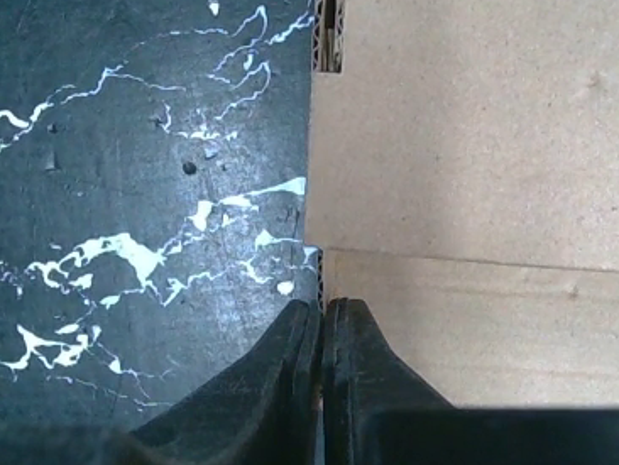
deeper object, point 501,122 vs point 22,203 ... Point 22,203
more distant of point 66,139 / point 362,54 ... Point 66,139
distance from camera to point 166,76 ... 16.9 centimeters
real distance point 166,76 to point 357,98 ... 7.2 centimeters
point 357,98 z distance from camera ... 11.4 centimeters
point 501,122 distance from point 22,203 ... 12.7 centimeters
